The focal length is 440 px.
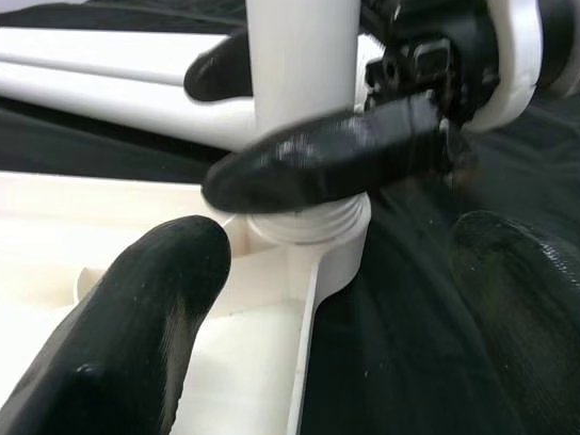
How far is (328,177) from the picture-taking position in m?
0.119

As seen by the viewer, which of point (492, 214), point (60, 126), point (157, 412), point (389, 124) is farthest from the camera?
point (60, 126)

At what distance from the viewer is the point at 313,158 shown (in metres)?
0.113

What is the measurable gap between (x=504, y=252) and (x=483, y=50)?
3.39 inches

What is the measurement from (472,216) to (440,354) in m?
0.076

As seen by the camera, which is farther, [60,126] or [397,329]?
[60,126]

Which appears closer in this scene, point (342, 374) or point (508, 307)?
point (508, 307)

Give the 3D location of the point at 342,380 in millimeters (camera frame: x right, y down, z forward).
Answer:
(18, 54, 147)

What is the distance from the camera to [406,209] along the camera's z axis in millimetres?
208

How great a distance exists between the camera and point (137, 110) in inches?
10.99

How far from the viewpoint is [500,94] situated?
0.144 m

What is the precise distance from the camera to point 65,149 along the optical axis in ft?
0.896

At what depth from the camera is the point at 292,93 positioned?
5.57 inches

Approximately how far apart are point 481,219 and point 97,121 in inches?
11.14

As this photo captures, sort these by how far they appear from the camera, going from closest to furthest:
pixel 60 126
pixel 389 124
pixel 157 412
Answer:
pixel 157 412, pixel 389 124, pixel 60 126

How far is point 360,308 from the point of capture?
0.551ft

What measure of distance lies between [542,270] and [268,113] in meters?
0.106

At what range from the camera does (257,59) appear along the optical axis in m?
0.144

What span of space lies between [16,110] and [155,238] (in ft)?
1.028

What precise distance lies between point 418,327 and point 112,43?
0.343 metres

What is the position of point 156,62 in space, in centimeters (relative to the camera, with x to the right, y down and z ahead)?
(-10.0, -11.6, 32.4)

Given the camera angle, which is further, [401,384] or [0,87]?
[0,87]

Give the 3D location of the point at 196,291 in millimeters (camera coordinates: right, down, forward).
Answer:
(-17, 14, 82)
